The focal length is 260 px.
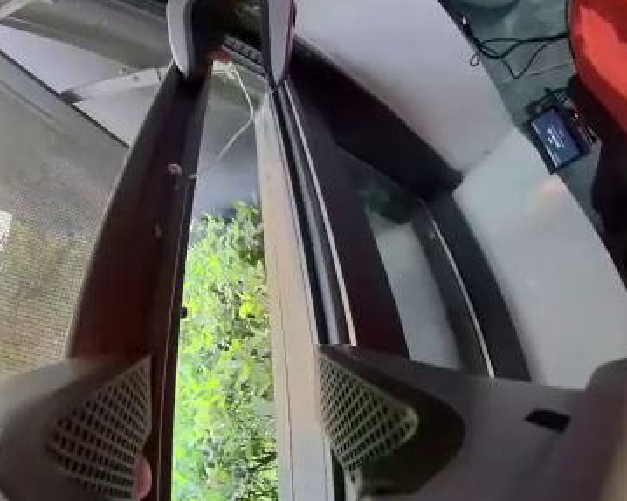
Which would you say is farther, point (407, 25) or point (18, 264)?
point (407, 25)

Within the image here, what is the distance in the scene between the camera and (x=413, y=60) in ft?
1.54

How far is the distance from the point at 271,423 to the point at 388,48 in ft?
2.27

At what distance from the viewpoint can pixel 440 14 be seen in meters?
0.40

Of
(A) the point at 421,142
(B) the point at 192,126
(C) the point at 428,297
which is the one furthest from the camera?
(C) the point at 428,297

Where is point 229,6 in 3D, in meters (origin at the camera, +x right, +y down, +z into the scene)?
(-0.067, -0.233, 0.181)

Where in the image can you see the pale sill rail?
(280, 294)

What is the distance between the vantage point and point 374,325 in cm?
19.4

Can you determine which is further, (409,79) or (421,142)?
(421,142)

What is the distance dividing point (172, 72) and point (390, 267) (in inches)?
32.60

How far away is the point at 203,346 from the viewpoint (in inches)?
21.51

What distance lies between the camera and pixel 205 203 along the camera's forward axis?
0.70 metres

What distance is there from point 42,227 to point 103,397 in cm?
41.8

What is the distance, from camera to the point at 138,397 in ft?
0.22

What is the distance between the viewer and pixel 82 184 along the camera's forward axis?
1.143 ft

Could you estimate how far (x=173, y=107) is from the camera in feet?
0.43

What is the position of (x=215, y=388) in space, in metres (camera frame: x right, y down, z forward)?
(-0.181, 0.280, 0.477)

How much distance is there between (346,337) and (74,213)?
17.84 inches
